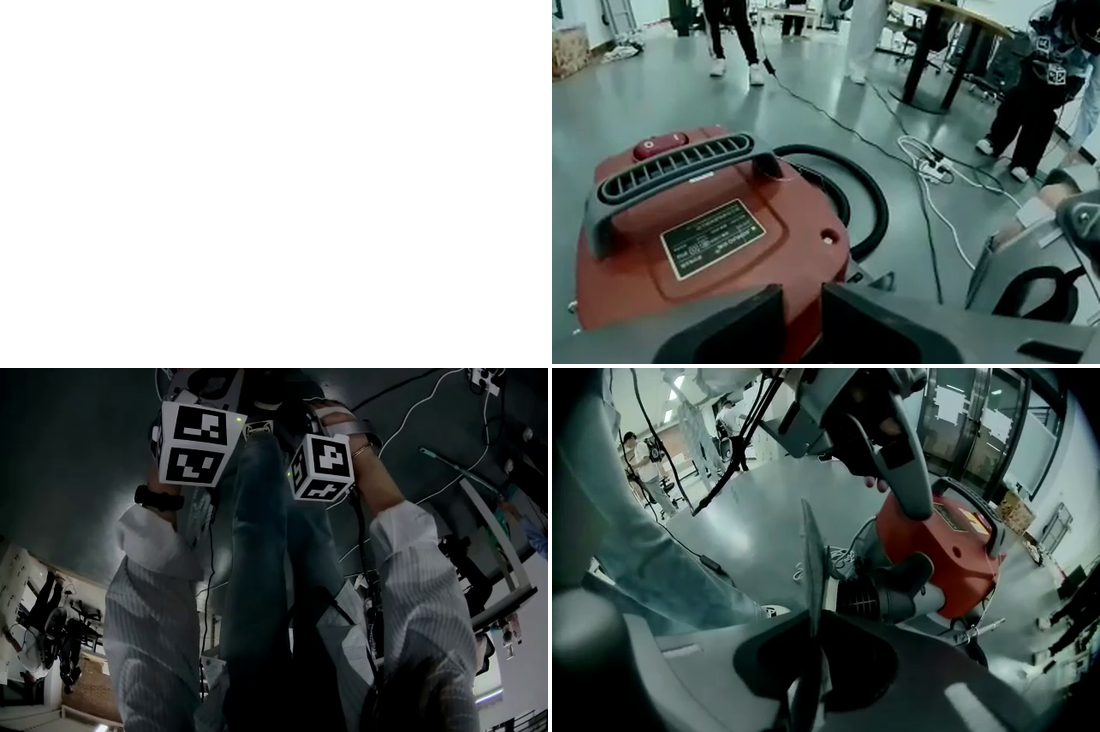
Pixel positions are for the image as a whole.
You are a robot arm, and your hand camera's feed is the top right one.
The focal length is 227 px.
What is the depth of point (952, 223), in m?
0.77
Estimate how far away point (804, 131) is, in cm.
113.6
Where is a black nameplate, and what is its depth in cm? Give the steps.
Position in the image: (715, 238)
Opposite edges: (667, 259), (752, 217)
Span in the image = √((752 - 667)² + (259 - 217)²) = 95 px
True span ≈ 6.2 cm
Distance from the camera = focal length × true span / span in the image = 227 × 6.2 / 95 = 14.8 cm
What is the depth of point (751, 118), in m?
1.19
